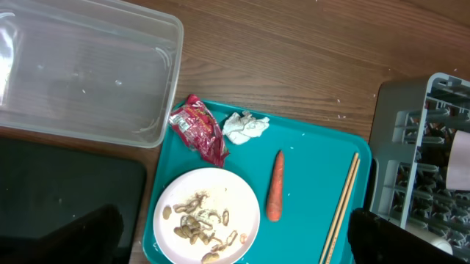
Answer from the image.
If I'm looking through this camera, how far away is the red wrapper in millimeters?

407

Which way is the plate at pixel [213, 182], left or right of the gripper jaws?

left

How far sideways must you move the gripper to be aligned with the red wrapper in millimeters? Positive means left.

72

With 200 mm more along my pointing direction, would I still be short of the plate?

Yes.

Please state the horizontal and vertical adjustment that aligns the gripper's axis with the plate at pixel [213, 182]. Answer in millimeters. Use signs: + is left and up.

[40, -196]

